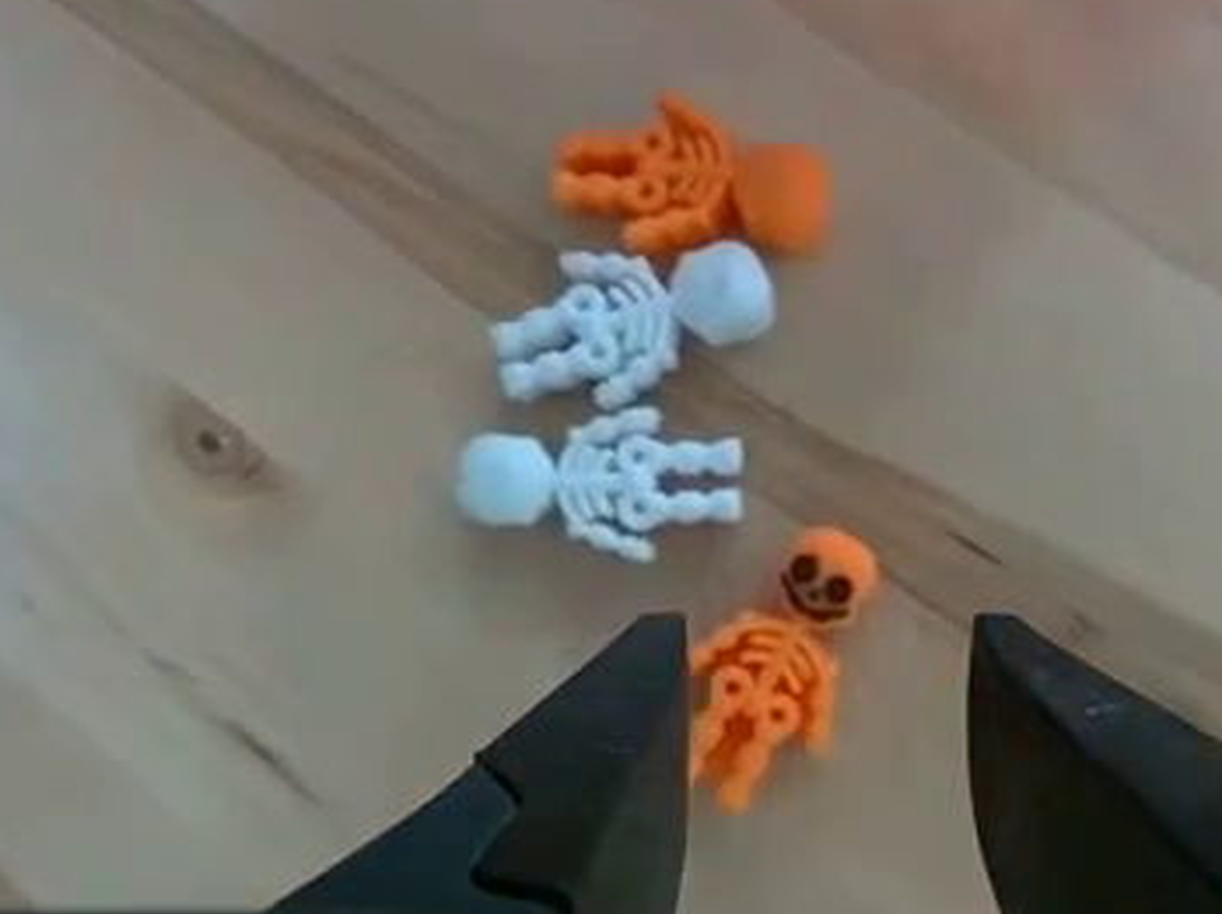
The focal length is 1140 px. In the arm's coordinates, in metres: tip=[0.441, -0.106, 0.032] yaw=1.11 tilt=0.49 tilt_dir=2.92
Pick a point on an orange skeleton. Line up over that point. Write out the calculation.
Orange skeleton: at (779, 667)
Where the gripper would land: (860, 668)
Error right in the picture: about -0.010 m
Error up in the picture: about 0.000 m
Picture right, in the arm's axes = (cos(yaw), sin(yaw)) = (cos(1.11), sin(1.11)) = (0.445, 0.896)
Picture up, in the arm's axes = (-sin(yaw), cos(yaw)) = (-0.896, 0.445)
Move = error right * picture right + error up * picture up = -0.010 * (0.445, 0.896) + 0.000 * (-0.896, 0.445) = (-0.004, -0.009) m
Target = tip + move = (0.441, -0.106) + (-0.004, -0.009) = (0.437, -0.115) m
Distance to move = sqrt((-0.004)^2 + (-0.009)^2) = 0.010 m
Lined up before the move (within 0.02 m)? 0.010 < 0.02, so yes
